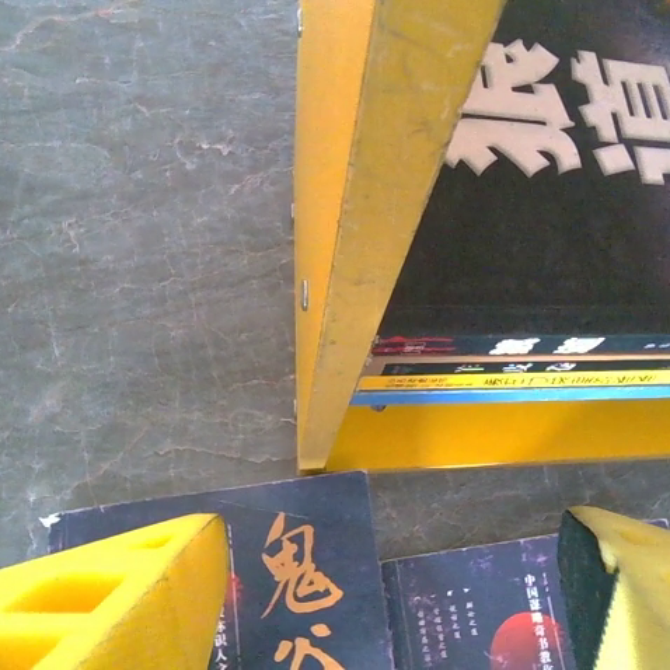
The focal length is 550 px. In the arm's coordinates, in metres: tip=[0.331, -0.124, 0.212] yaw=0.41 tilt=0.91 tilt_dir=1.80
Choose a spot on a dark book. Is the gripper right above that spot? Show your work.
Dark book: at (303, 603)
Where the gripper would land: (310, 573)
Gap right in the picture ≈ -0.002 m
Gap up in the picture ≈ -0.012 m
Picture right, in the arm's axes = (cos(yaw), sin(yaw)) = (cos(0.41), sin(0.41)) = (0.917, 0.399)
Picture up, in the arm's axes = (-sin(yaw), cos(yaw)) = (-0.399, 0.917)
Move = gap right × picture right + gap up × picture up = -0.002 × (0.917, 0.399) + (-0.012) × (-0.399, 0.917) = (0.003, -0.012) m
Target = tip + move = (0.331, -0.124) + (0.003, -0.012) = (0.334, -0.136) m
Length of the move = √(0.003² + (-0.012)²) = 0.012 m
Lined up (within 0.02 m)? 0.012 < 0.02, so yes
